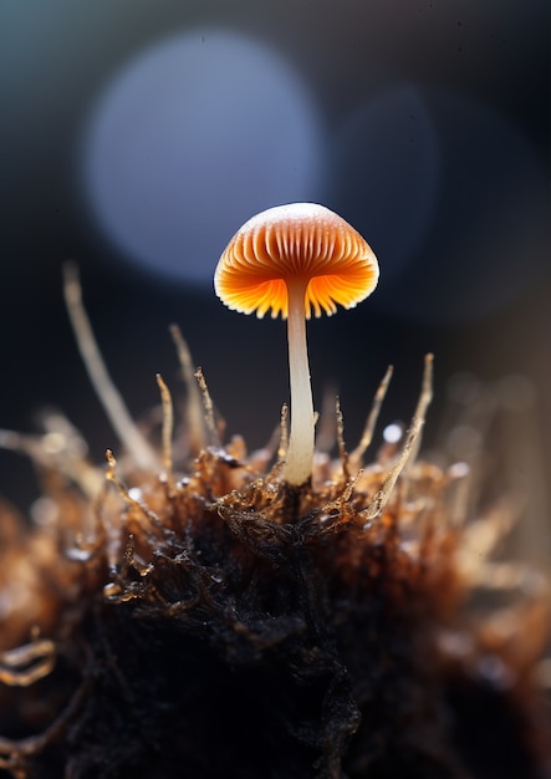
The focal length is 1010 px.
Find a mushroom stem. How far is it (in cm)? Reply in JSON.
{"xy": [299, 390], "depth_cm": 8.5}
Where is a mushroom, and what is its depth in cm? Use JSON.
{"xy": [294, 290], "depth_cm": 8.7}
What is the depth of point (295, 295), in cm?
8.6
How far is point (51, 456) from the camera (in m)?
0.114
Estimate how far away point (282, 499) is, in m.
0.087
